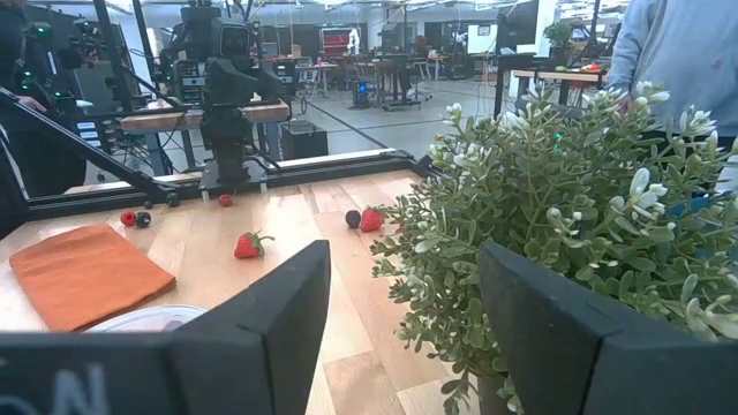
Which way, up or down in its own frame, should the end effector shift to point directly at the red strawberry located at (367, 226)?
Down
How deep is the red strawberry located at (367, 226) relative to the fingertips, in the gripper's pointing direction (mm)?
401 mm
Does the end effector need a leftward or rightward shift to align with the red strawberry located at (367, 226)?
Left
